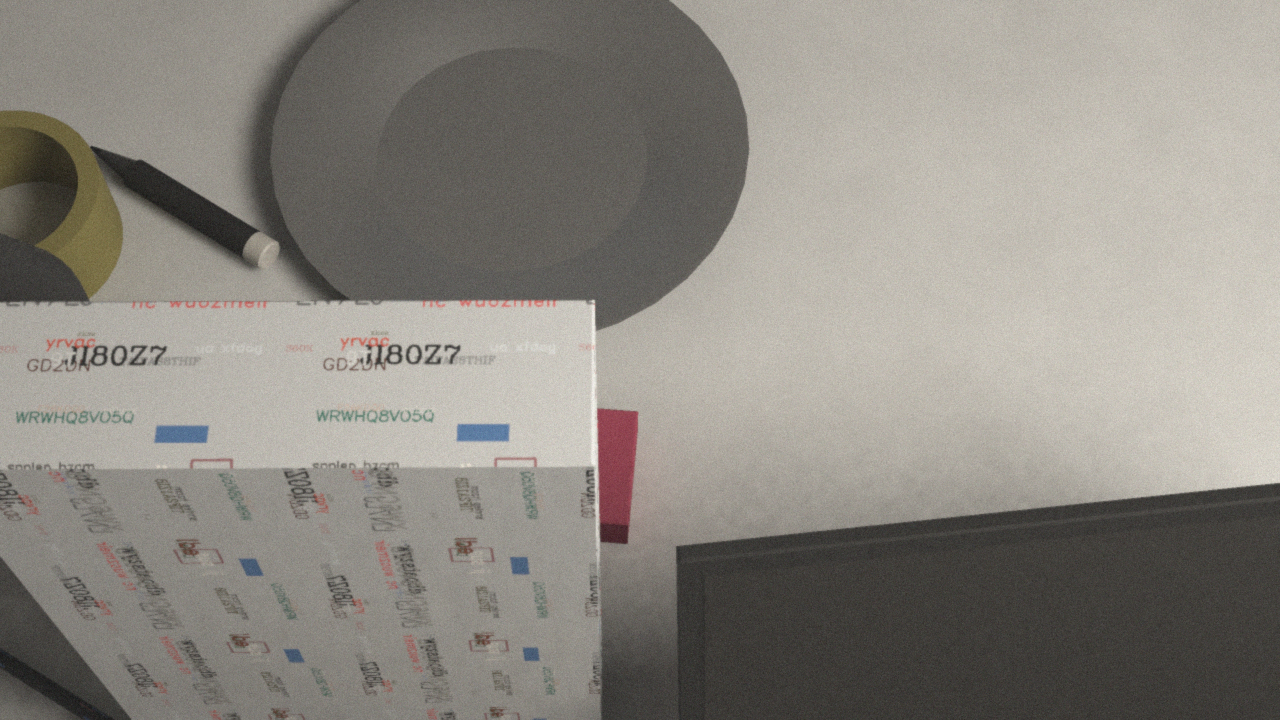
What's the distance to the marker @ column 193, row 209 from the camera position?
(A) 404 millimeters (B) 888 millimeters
(B) 888 millimeters
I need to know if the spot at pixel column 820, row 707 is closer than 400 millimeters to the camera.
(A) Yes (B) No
(B) No
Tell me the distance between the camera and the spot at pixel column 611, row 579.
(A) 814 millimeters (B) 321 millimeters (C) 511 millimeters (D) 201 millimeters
(A) 814 millimeters
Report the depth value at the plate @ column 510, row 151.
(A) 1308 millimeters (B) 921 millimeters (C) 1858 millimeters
(B) 921 millimeters
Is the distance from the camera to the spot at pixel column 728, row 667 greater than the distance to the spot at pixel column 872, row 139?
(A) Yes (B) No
(B) No
